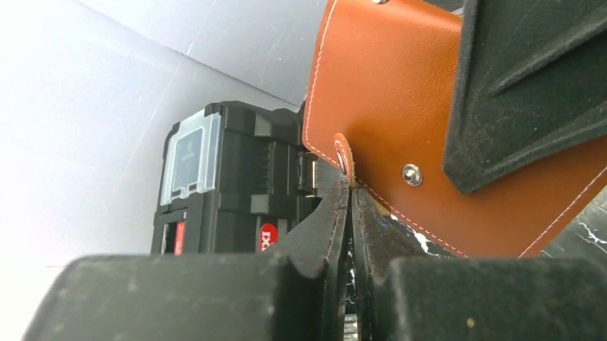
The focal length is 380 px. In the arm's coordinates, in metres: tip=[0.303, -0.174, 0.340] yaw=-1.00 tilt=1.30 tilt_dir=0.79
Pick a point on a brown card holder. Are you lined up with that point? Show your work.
Brown card holder: pixel (383, 70)
Where the gripper would land if it went straight down: (545, 246)
Offset right in the image ≈ 0.032 m, after correcting for the viewing angle (in raw pixels, the point is left of the landing spot)
Offset up in the image ≈ 0.033 m
Image right, in the arm's axes = (cos(yaw), sin(yaw)) = (cos(-1.00), sin(-1.00)) = (0.540, -0.841)
Image up, in the arm's axes = (-sin(yaw), cos(yaw)) = (0.841, 0.540)
Move = offset right × image right + offset up × image up = 0.032 × (0.540, -0.841) + 0.033 × (0.841, 0.540) = (0.045, -0.009) m
Target = tip + move = (0.303, -0.174) + (0.045, -0.009) = (0.348, -0.183) m
Length of the move = √(0.045² + (-0.009)²) = 0.046 m
Lined up (within 0.02 m)? 0.046 ≥ 0.02, so no
